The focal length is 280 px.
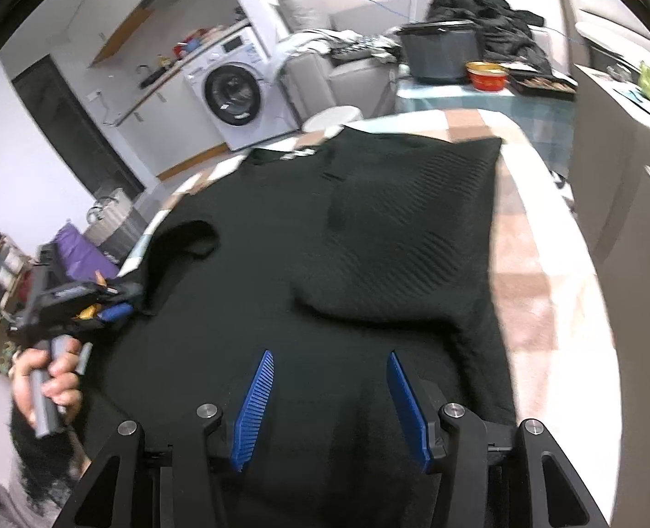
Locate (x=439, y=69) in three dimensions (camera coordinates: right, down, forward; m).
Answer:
(0.365, -0.638, 0.701)

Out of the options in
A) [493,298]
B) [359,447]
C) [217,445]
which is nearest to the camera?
[217,445]

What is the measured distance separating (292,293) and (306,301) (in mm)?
15

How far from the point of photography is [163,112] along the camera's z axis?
190.2 cm

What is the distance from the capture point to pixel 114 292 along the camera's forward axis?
32.9cm

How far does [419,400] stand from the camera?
0.261ft

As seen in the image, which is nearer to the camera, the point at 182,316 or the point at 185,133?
the point at 182,316

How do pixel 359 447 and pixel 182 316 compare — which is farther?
pixel 182 316

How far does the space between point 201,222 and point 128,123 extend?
2.772 metres

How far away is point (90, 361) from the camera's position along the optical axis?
0.981 ft

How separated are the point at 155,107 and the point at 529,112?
2.614 meters

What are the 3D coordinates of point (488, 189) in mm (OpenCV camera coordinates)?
(145, -69, 216)

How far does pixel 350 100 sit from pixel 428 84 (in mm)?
741

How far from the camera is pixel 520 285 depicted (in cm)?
17.7

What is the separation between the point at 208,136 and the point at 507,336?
8.212ft

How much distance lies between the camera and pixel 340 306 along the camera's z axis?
19.5 cm

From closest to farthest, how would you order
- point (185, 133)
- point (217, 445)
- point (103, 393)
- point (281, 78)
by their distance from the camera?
point (217, 445) → point (103, 393) → point (281, 78) → point (185, 133)

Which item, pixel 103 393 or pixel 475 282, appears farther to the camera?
pixel 103 393

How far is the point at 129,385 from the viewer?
23.3 cm

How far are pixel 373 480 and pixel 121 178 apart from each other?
3.244 m

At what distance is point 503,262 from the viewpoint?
0.638 ft

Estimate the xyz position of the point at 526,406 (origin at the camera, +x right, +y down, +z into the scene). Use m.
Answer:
(0.125, 0.085, 0.125)

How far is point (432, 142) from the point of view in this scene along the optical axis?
308 millimetres
